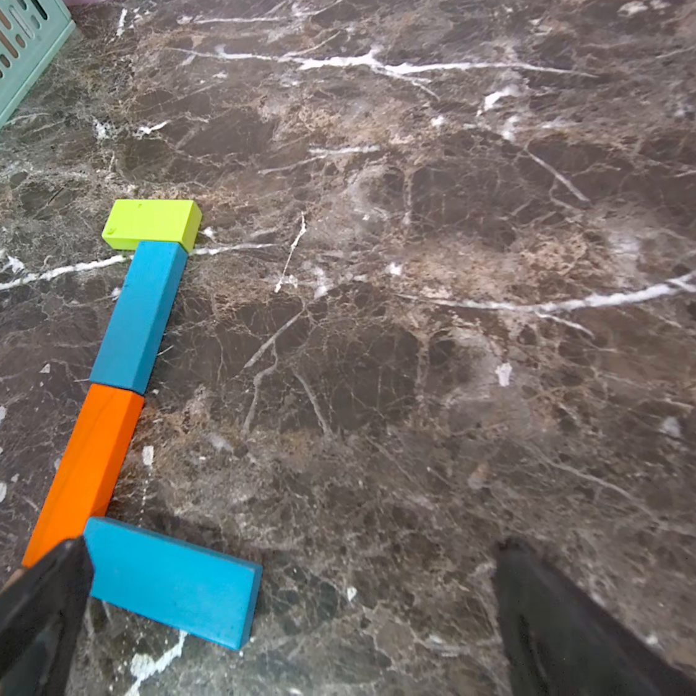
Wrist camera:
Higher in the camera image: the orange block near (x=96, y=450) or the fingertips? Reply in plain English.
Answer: The orange block near (x=96, y=450) is higher in the camera image.
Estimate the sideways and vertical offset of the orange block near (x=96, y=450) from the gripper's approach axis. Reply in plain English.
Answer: Move 4.1 inches left and 2.6 inches down.
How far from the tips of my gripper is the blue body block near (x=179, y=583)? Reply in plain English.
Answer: My estimate: 4.7 inches.
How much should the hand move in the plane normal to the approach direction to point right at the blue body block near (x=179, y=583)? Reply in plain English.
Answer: Shift 2.0 inches left and 3.7 inches down.
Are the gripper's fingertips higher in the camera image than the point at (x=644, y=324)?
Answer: No.
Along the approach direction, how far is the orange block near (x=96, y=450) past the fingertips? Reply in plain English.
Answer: 4.2 inches more.
